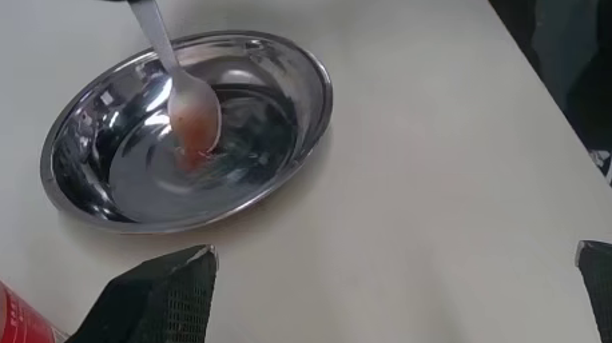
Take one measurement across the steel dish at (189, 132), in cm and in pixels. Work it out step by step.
Real span ≈ 14.2 cm
Edge pixels: (44, 183), (330, 84)
Span in the image = sqrt((330 - 44)^2 + (183 - 84)^2) = 303 px
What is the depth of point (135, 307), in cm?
6.9
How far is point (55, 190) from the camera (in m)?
0.238
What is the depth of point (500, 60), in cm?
28.8
